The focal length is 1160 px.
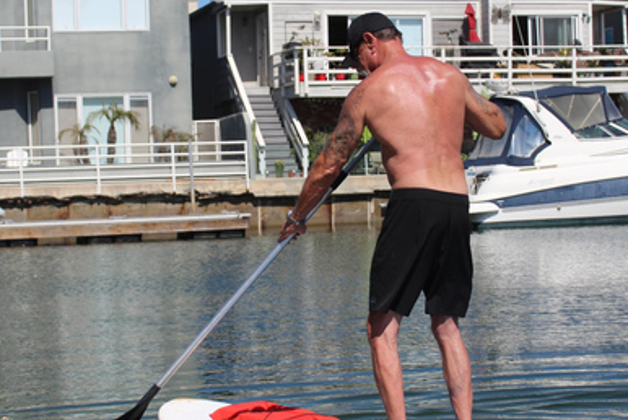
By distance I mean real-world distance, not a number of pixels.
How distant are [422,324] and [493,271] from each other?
5.71 meters

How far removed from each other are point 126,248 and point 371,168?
9.25m

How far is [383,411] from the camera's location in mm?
6856

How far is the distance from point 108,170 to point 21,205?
2983 millimetres

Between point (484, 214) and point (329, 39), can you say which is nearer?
point (484, 214)

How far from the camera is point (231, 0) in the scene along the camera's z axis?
113 ft

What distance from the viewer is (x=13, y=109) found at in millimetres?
31679

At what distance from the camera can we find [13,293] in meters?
14.7

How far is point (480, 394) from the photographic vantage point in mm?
7089

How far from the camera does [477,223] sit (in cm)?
2467

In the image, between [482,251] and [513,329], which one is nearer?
[513,329]

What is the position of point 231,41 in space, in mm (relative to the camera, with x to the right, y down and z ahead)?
(-2562, -5255, 36402)

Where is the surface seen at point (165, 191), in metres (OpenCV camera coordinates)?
(-3.54, -0.44, 27.66)

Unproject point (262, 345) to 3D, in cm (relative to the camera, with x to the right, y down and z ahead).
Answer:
(-43, 113, 965)

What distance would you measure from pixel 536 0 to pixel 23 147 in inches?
663

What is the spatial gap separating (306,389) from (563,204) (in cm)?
1775

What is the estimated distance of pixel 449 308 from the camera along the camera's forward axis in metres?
5.06

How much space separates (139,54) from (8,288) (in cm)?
1744

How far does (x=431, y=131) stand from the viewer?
5.08 meters

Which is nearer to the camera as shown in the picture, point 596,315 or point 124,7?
point 596,315

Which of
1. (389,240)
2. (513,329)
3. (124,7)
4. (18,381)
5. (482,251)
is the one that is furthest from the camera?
(124,7)

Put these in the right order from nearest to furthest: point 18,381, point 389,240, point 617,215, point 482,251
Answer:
1. point 389,240
2. point 18,381
3. point 482,251
4. point 617,215

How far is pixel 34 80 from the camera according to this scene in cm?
3183
